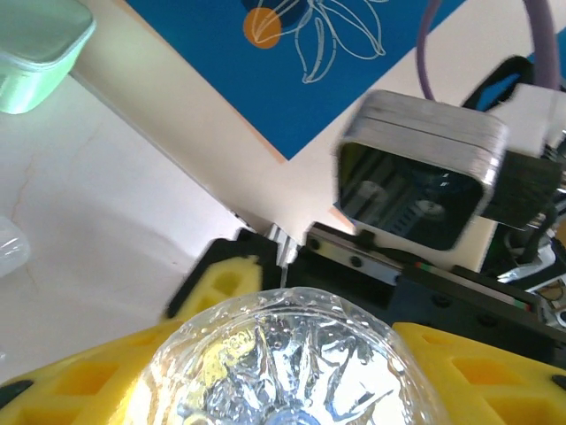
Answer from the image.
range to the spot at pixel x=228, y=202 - 0.737 m
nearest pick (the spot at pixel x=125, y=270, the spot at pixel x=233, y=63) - The spot at pixel x=125, y=270
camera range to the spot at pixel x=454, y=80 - 0.546 m
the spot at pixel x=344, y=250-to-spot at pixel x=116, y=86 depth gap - 0.493 m
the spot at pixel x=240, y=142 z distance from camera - 0.660 m
